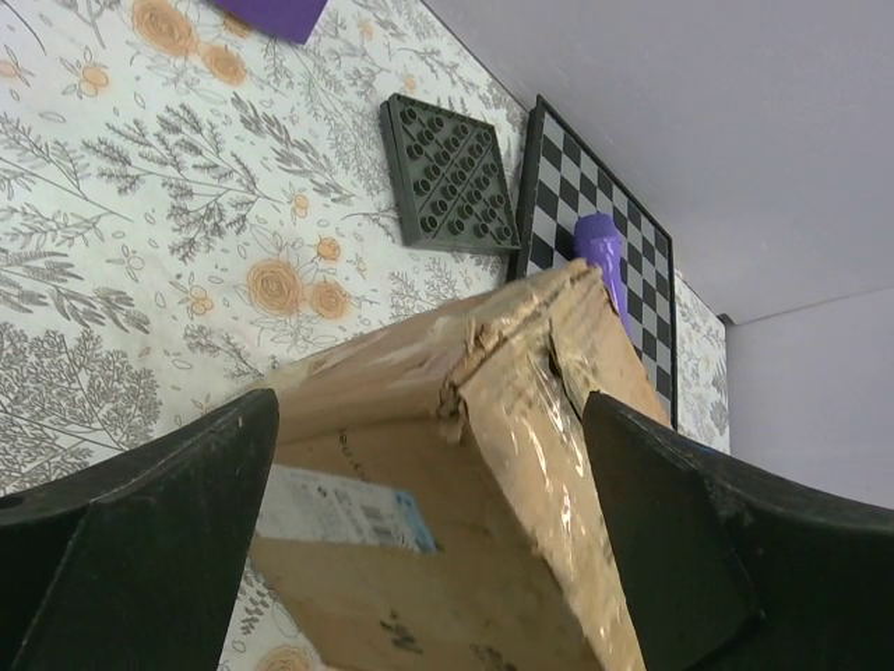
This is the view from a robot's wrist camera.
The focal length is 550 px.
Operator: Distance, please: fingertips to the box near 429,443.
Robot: 11 millimeters
